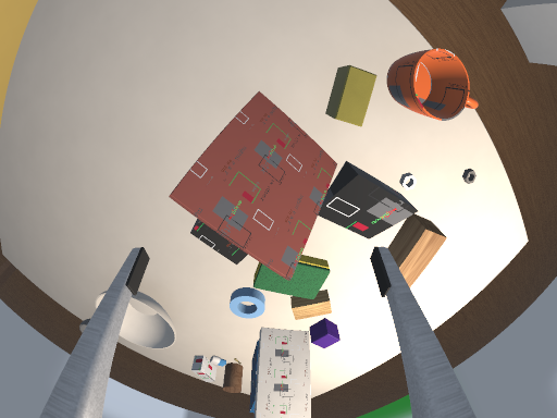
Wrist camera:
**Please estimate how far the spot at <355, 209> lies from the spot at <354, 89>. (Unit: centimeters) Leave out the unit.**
14.3

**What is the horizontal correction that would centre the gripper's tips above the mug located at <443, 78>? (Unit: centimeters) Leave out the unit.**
19.0

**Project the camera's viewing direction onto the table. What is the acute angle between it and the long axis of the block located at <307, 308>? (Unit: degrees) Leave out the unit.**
79

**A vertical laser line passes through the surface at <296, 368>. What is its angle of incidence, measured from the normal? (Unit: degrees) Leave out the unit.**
76

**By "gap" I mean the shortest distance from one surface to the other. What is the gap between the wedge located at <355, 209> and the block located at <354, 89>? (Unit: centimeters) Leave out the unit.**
4.8

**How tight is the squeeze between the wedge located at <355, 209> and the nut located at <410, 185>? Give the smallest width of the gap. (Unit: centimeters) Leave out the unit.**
0.9

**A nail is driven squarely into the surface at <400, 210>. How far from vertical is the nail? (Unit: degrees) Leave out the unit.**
31

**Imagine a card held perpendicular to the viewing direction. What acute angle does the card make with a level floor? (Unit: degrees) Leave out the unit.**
28

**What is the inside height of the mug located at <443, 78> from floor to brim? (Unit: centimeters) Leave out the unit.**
6.6

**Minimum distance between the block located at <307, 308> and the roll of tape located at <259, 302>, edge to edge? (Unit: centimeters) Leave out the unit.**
4.2

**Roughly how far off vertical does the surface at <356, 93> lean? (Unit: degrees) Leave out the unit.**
90

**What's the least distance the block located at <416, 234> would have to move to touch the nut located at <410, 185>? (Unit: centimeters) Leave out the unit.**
4.2

